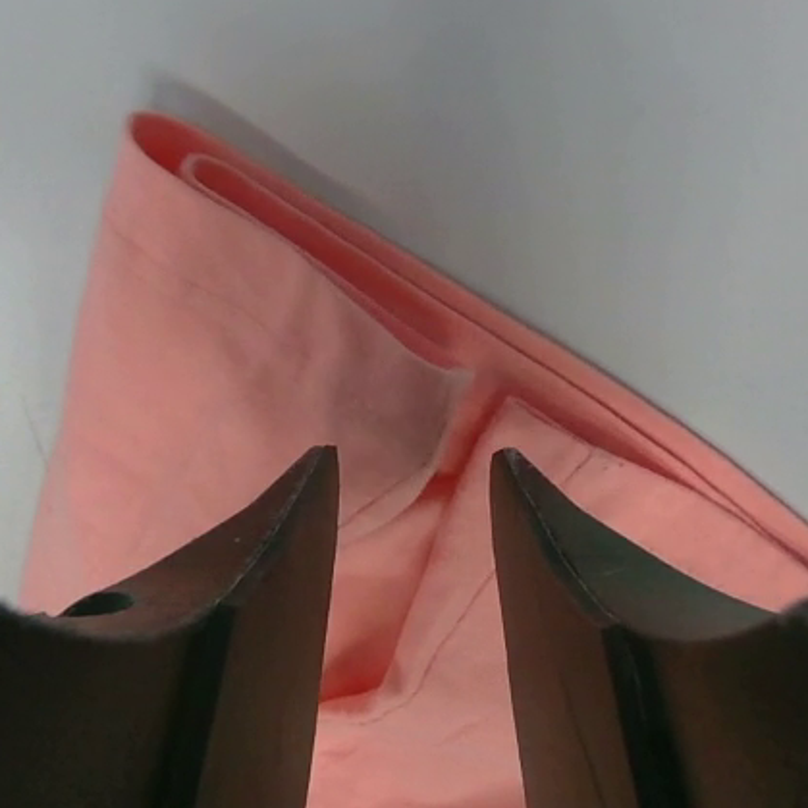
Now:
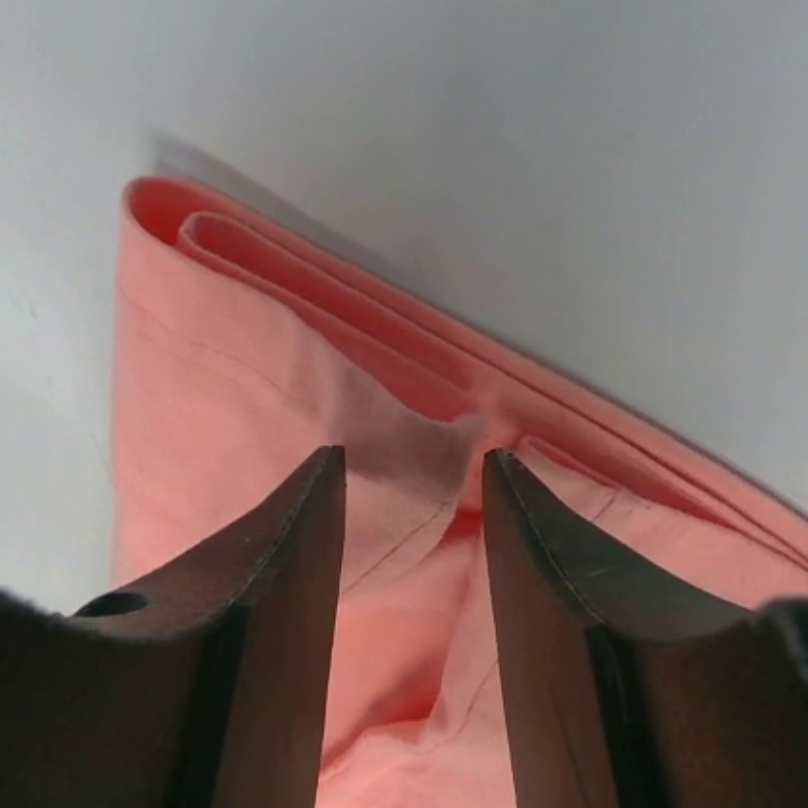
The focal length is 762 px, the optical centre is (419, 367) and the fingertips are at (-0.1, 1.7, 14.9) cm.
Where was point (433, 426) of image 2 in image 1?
[423, 385]
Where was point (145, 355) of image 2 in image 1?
[125, 298]
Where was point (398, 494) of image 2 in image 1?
[378, 452]
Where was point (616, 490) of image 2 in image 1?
[591, 449]
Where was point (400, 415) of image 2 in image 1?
[393, 371]
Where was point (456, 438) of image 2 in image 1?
[440, 400]
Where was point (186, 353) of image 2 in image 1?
[175, 293]
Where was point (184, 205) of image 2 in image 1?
[183, 144]
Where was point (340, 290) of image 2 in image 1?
[335, 242]
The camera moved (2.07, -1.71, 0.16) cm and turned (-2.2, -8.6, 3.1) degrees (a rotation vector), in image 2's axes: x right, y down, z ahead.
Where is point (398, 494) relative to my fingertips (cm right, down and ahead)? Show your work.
In image 1: (378, 452)
Lens distortion: small
With the camera's turn undone = (378, 452) rotated by (2.2, 8.6, -3.1) degrees = (496, 422)
Parallax in x = 496 - 398 = 98 px
Pixels from centre = 496 - 419 = 77 px
Depth = (focal length * move right - pixels from centre * move ahead) / parallax = (762 * 2.07 - 77 * 0.16) / 98 = (1577.34 - 12.32) / 98 = 1565.02 / 98 = 16.0 cm
Right of the camera = (x - centre x) * depth / focal length = (398 - 419) * 16.0 / 762 = -0.4 cm
Down from the camera = (y - centre y) * depth / focal length = (494 - 367) * 16.0 / 762 = 2.7 cm
Offset = (right, down, depth) - fingertips = (-0.4, 2.7, 16.0) - (-0.1, 1.7, 14.9) = (-0.3, 1.0, 1.1) cm
Between the fingers? maybe
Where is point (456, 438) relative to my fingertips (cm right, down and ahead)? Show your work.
In image 1: (440, 400)
Lens distortion: small
With the camera's turn undone = (440, 400) rotated by (2.2, 8.6, -3.1) degrees = (557, 367)
Parallax in x = 557 - 456 = 101 px
Pixels from centre = 557 - 419 = 138 px
Depth = (focal length * move right - pixels from centre * move ahead) / parallax = (762 * 2.07 - 138 * 0.16) / 101 = (1577.34 - 22.08) / 101 = 1555.26 / 101 = 15.4 cm
Right of the camera = (x - centre x) * depth / focal length = (456 - 419) * 15.4 / 762 = 0.7 cm
Down from the camera = (y - centre y) * depth / focal length = (438 - 367) * 15.4 / 762 = 1.4 cm
Offset = (right, down, depth) - fingertips = (0.7, 1.4, 15.4) - (-0.1, 1.7, 14.9) = (0.8, -0.3, 0.5) cm
Between the fingers? yes
